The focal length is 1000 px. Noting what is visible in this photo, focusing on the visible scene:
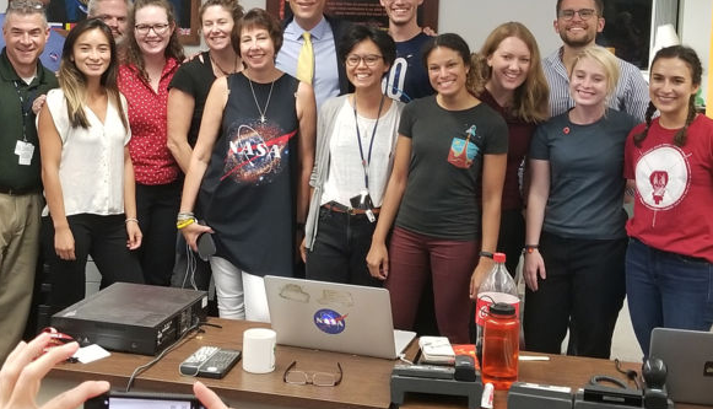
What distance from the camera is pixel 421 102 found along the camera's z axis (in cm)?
353

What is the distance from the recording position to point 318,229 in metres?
3.61

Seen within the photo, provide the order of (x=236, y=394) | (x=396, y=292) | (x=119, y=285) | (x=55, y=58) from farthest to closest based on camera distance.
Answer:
1. (x=55, y=58)
2. (x=396, y=292)
3. (x=119, y=285)
4. (x=236, y=394)

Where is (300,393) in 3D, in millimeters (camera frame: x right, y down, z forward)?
(-134, 447, 2377)

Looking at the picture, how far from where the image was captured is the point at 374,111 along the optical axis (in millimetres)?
3606

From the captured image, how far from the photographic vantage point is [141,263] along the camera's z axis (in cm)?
394

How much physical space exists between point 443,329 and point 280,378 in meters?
1.18

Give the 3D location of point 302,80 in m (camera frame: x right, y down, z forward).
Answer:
(-0.21, -0.49, 3.94)

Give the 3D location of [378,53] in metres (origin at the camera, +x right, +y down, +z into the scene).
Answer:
(0.08, -0.53, 3.50)

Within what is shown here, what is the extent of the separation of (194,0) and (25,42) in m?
1.59

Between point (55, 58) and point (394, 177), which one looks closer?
point (394, 177)

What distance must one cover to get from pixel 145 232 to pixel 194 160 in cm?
42

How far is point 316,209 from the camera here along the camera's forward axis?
3631 mm

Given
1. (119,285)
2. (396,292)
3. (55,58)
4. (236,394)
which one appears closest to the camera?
(236,394)

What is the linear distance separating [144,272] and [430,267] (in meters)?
1.18

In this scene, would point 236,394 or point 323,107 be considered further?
point 323,107

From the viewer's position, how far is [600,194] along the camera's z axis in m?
3.45

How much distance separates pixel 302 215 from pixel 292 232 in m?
0.09

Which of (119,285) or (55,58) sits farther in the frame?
(55,58)

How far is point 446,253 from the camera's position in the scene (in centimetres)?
345

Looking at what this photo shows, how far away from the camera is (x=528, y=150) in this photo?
3.61 m

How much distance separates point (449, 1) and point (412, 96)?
4.22ft

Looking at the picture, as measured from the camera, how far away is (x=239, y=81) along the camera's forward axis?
3682 mm
